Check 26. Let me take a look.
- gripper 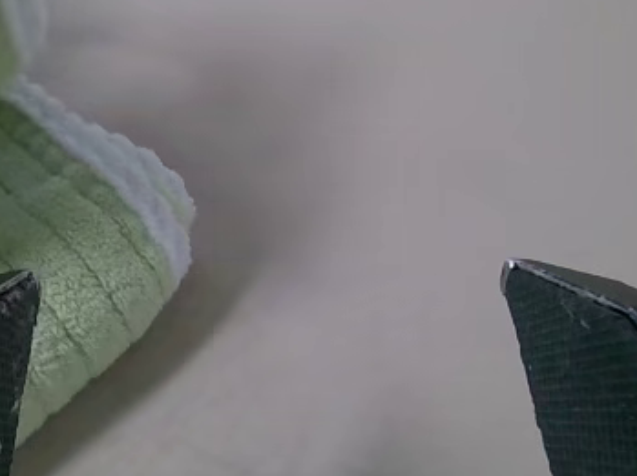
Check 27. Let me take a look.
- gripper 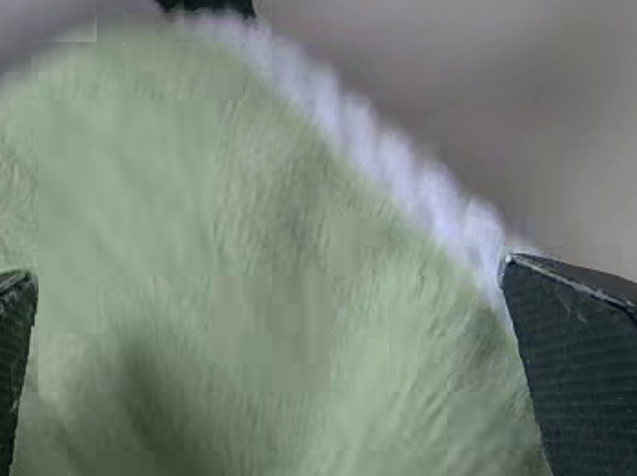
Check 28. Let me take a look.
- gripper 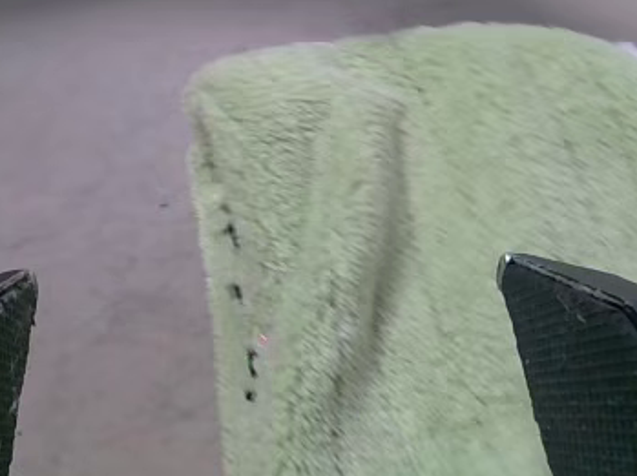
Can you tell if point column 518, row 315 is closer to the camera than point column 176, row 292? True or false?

True.

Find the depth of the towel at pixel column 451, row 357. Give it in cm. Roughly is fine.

15 cm.

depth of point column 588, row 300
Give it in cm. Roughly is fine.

9 cm.

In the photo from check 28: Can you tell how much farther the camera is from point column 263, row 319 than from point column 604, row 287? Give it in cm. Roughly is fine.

7 cm.

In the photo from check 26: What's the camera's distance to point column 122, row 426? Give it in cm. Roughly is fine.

16 cm.

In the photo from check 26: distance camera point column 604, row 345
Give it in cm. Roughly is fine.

8 cm.

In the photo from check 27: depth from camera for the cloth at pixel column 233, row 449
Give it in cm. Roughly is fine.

10 cm.

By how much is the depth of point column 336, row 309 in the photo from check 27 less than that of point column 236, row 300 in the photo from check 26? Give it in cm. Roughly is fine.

7 cm.

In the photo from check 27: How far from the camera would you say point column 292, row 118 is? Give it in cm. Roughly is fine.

13 cm.

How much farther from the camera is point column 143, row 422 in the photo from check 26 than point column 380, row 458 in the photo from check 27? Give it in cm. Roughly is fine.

6 cm.

